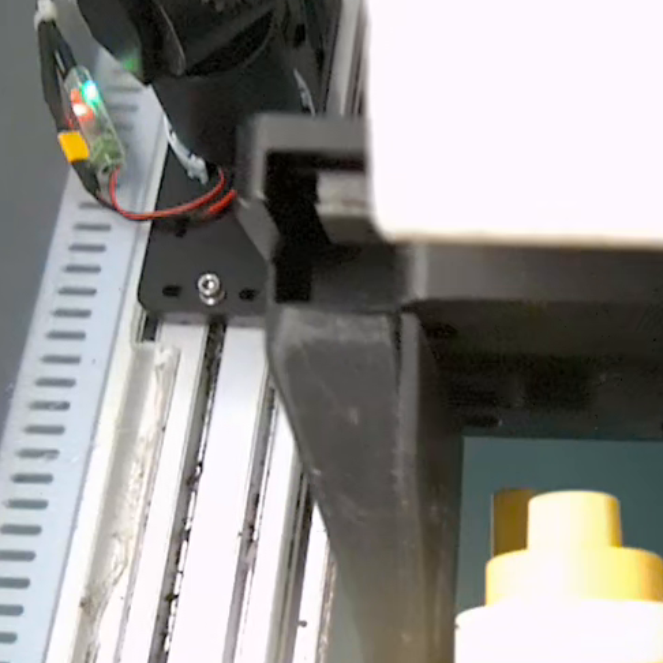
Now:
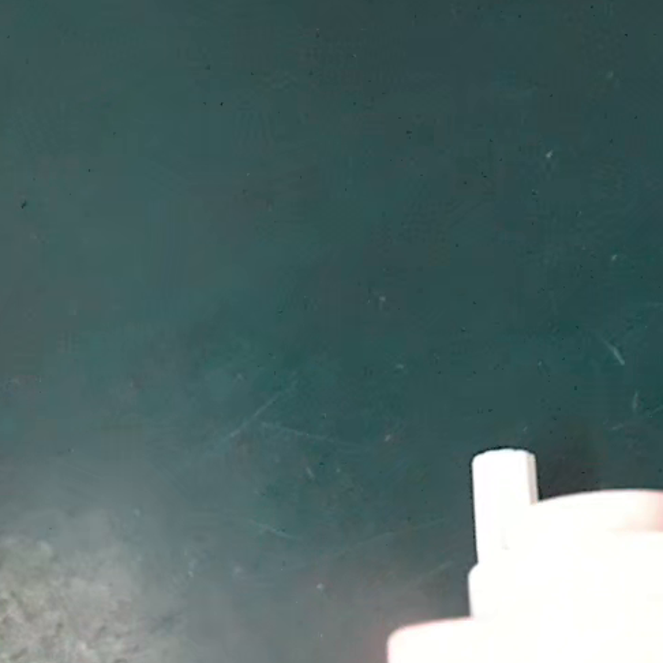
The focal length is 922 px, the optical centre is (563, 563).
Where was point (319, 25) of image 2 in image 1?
out of view
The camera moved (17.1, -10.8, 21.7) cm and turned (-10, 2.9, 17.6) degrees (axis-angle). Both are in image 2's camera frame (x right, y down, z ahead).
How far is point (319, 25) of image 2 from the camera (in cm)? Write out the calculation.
Match in image 1: out of view, so can't triangulate
Estimated depth ≈ 20.2 cm
